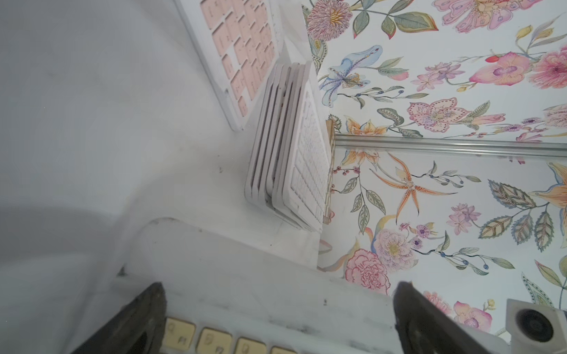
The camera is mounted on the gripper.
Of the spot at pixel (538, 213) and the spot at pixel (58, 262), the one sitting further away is the spot at pixel (538, 213).
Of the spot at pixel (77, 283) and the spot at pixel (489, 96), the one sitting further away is the spot at pixel (489, 96).
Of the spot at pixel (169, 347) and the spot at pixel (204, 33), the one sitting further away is the spot at pixel (204, 33).
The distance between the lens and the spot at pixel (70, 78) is 3.1 inches.
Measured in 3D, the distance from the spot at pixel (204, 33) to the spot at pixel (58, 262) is 5.0 inches.
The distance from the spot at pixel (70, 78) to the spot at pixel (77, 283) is 2.8 inches.
